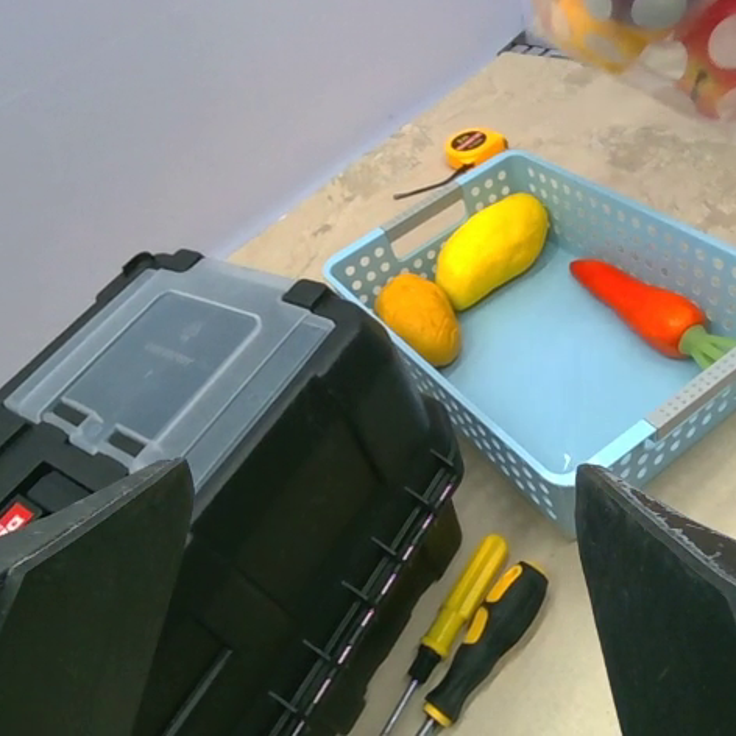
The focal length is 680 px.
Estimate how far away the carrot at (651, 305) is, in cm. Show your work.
Physical span ≈ 3.6 cm
Edges: (632, 328), (665, 290)
Apparent span = sqrt((665 - 632)^2 + (328 - 290)^2) = 50 px
Depth = focal length * physical span / apparent span = 680 * 3.6 / 50 = 49.0 cm
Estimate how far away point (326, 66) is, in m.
0.77
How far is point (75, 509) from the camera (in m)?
0.11
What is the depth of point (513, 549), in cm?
43.1
